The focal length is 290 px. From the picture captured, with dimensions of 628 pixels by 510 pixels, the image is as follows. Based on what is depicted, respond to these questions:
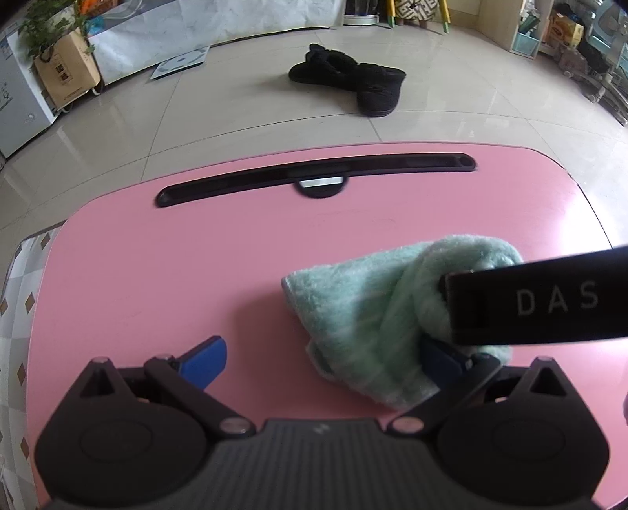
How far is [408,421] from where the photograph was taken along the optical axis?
0.062 meters

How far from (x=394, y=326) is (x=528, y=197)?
20.1 cm

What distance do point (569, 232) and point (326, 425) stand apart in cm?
27.8

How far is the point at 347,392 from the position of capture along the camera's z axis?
0.155 metres

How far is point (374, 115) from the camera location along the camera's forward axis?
26.61 inches

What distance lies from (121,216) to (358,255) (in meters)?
0.215

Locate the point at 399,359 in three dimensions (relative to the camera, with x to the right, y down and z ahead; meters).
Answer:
(0.037, 0.041, 0.129)

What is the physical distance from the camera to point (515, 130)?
68.2cm

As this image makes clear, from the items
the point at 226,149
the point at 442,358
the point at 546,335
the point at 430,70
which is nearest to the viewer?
the point at 546,335

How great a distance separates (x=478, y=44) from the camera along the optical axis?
1.075 m

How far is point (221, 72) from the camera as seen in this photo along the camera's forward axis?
33.97 inches

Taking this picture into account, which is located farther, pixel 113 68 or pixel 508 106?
pixel 113 68

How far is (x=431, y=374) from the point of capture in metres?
0.116

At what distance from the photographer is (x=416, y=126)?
0.662m

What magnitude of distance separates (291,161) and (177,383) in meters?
0.206

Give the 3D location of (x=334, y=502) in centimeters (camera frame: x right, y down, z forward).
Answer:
(0.2, 4.0, 3.9)

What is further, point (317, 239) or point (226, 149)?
point (226, 149)

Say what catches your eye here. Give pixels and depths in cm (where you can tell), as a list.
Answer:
- pink table (157, 274): 19.3 cm
- black bar lettered DAS (549, 302): 6.8 cm
- plant (46, 27)
- mint green towel (365, 314): 14.4 cm
